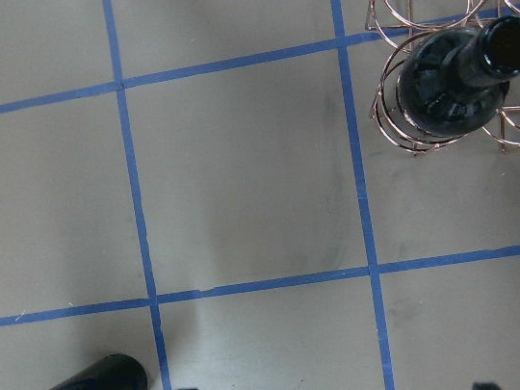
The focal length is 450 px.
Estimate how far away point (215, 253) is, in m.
0.484
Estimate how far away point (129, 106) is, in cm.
48.3
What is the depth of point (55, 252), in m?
0.502
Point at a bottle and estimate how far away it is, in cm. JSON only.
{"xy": [453, 87], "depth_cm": 26.8}
